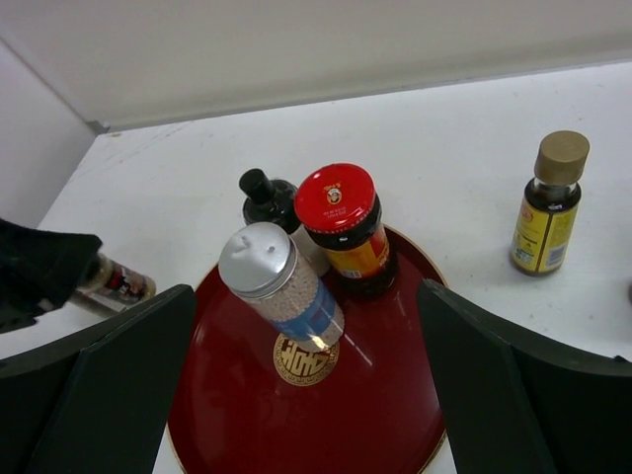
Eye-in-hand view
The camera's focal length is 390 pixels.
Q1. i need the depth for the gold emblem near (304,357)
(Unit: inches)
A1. 15.2

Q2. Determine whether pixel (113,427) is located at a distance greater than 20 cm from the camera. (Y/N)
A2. N

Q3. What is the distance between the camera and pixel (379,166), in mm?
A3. 493

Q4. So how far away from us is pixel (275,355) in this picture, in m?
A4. 0.398

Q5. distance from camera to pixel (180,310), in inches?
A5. 5.2

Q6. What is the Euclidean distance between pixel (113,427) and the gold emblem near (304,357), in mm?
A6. 308

